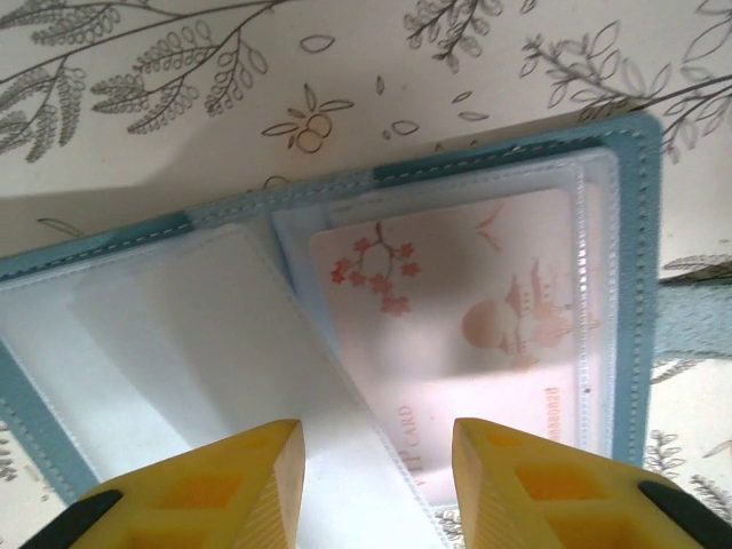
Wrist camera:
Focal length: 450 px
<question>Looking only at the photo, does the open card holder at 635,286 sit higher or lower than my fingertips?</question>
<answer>The open card holder at 635,286 is higher in the photo.</answer>
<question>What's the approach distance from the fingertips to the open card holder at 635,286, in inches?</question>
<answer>Roughly 1.0 inches ahead of the tips.</answer>
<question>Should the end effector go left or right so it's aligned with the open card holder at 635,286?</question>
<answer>Right, I think.</answer>
